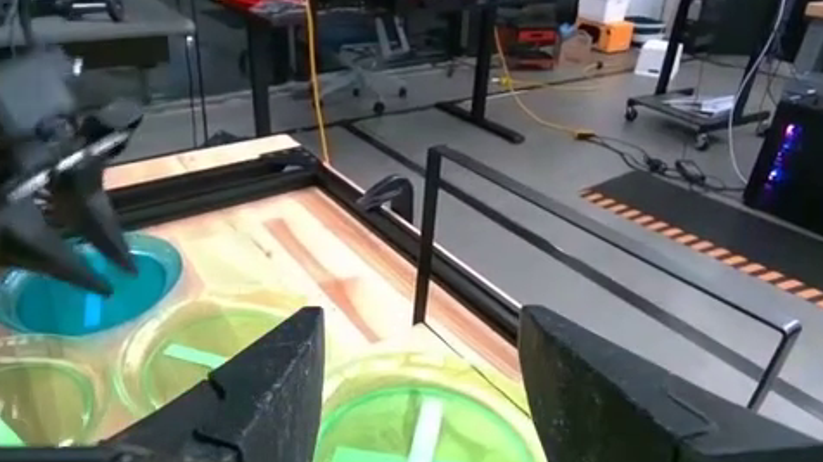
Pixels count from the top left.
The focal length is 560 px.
how far forward along the approach axis is the stacked plates @ (415, 442) relative to the finger tips
1: 231 millimetres
2: 158 millimetres
3: 108 millimetres
4: 74 millimetres
Answer: 2
Report the stacked plates @ (415, 442)'s offset above or below the gripper's aim line in the gripper's own frame.
1: down by 165 millimetres
2: up by 165 millimetres
Answer: 1
